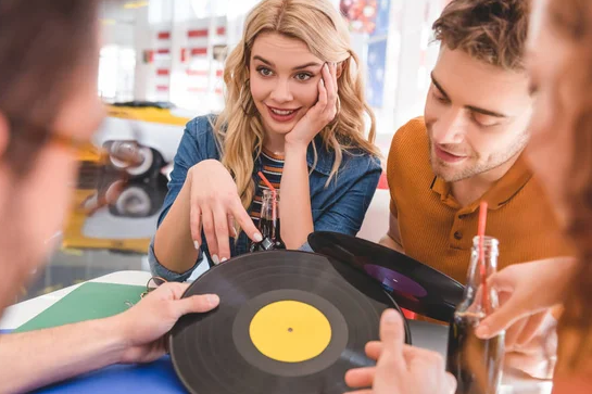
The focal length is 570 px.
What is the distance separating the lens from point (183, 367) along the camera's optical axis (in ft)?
2.29

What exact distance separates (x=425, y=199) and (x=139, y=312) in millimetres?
745

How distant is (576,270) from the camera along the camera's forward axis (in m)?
0.41

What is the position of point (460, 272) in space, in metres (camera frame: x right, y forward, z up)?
(0.35, 1.21, -0.16)

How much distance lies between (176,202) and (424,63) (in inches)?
71.9

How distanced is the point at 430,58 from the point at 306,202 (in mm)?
1584

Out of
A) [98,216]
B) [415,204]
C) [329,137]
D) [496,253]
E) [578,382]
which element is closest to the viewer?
[578,382]

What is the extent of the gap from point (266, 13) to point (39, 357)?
102 cm

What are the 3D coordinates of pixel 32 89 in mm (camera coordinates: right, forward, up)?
(-141, 303, 57)

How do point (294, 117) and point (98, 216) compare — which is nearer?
point (294, 117)

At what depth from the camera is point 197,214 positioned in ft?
3.65

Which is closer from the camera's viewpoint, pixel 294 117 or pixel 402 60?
pixel 294 117

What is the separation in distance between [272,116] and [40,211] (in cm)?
117

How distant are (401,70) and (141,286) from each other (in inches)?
81.5

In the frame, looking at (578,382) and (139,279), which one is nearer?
(578,382)

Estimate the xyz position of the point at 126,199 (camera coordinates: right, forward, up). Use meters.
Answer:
(-0.77, 2.59, -0.01)

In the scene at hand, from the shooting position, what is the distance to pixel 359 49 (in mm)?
2874

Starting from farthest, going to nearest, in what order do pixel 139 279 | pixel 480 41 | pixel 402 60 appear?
pixel 402 60
pixel 139 279
pixel 480 41

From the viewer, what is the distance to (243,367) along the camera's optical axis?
2.21 ft

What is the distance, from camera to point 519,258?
1.14 meters

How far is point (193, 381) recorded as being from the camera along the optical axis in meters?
0.68

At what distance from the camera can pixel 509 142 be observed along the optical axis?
106 centimetres

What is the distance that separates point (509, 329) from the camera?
0.74 meters
